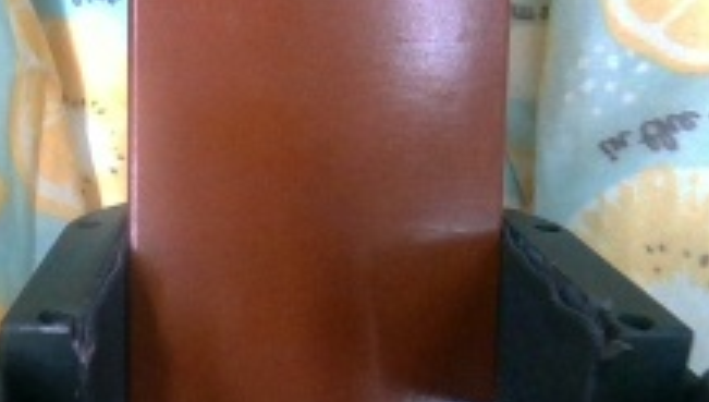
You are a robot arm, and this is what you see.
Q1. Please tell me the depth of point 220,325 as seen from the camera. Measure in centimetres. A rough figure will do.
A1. 8 cm from the camera.

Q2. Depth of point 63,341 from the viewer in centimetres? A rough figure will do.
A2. Somewhere near 6 cm.

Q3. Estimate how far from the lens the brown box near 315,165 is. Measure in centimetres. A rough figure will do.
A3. It's 8 cm away.

